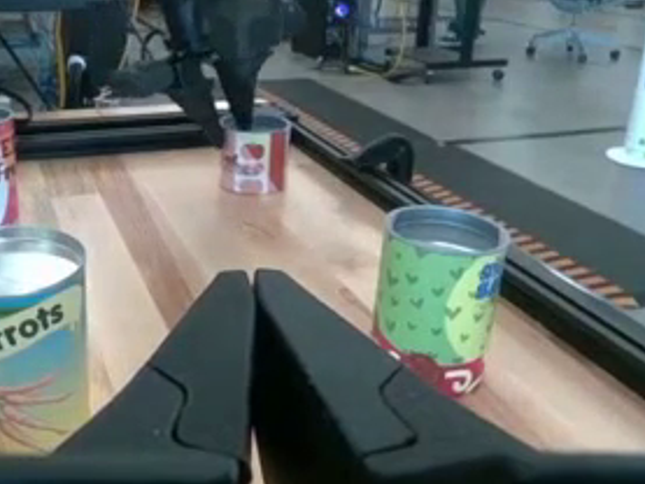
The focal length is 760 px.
The spot at column 553, row 108 vs the spot at column 466, row 229: is the first one nearer the camera? Answer yes or no.
=> No
How far is the spot at column 580, row 75 from me, looking through this camera?
=> Approx. 5.47 m
What's the camera's distance to the spot at column 324, row 410?
=> Approx. 0.07 m
i need the depth for the spot at column 385, row 122
=> Approx. 4.20 m
Of the two, the spot at column 371, row 77 and the spot at column 187, row 420, which is closest to the camera?
=> The spot at column 187, row 420
